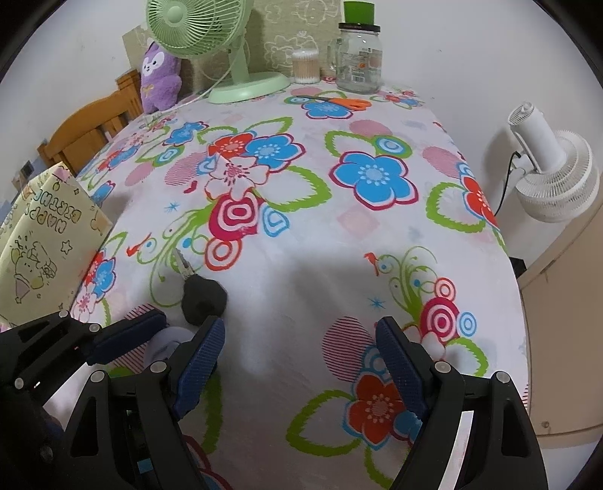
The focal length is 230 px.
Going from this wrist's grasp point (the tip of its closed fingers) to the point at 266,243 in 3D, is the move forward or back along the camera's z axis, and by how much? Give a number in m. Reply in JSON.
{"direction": "forward", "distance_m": 0.030}

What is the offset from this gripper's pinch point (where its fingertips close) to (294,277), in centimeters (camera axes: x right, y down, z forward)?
(-0.5, -2.4, 1.4)

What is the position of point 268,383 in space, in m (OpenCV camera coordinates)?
(-0.017, 0.066, 0.110)

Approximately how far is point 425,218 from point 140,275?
23.0 centimetres

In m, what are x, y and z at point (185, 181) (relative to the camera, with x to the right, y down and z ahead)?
(-0.119, -0.080, 0.212)

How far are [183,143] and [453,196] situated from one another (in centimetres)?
33.5

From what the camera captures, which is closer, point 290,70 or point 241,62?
point 241,62

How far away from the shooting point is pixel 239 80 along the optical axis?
0.354 meters

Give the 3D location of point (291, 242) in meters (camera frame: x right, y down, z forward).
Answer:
(-0.005, -0.010, 0.158)

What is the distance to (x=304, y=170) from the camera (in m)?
0.201

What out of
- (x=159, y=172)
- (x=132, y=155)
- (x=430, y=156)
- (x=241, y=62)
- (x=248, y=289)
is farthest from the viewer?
(x=241, y=62)

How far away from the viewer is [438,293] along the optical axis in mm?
129

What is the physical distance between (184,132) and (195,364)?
1.144 ft

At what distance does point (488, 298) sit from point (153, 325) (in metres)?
0.222

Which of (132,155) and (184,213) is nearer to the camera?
(184,213)

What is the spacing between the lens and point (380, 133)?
23.7 centimetres

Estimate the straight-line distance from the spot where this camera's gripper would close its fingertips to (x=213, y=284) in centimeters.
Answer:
6.1

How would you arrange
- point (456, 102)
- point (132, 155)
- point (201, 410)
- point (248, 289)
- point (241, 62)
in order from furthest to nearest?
point (456, 102)
point (241, 62)
point (132, 155)
point (248, 289)
point (201, 410)

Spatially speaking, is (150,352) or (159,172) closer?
(150,352)

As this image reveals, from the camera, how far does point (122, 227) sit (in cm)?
18.6

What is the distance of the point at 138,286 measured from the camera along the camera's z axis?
14.8cm

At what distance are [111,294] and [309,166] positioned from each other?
8.29 inches

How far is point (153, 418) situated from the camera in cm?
4.5

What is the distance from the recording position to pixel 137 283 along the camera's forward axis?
149 mm

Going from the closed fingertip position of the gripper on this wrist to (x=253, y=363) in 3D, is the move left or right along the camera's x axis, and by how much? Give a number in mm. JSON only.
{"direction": "left", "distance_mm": 26}

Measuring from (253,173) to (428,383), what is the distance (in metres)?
0.207

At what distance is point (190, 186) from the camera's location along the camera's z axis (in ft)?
0.673
